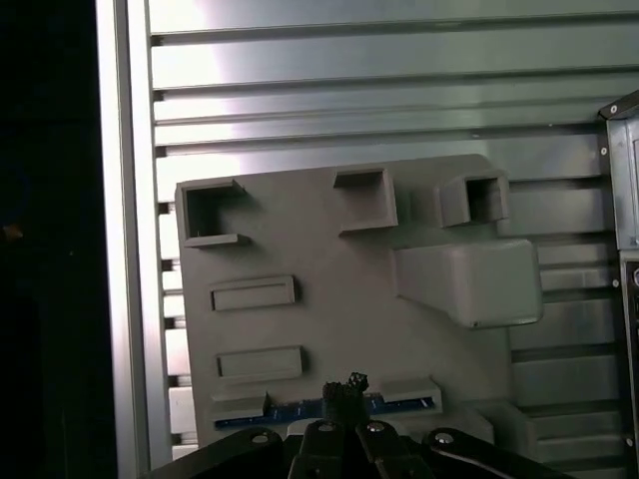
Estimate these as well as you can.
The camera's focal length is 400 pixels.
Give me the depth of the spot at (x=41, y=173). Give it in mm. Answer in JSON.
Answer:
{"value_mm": 1037}
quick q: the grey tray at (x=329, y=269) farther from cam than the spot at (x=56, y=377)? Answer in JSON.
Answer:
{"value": false}
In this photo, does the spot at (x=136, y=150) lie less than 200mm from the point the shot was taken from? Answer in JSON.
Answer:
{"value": false}
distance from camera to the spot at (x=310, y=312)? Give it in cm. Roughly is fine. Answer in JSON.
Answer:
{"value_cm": 27}
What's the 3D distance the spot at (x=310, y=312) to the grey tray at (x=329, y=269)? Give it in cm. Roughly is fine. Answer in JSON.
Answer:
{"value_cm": 3}
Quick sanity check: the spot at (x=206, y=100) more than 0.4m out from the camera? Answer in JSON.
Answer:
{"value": false}
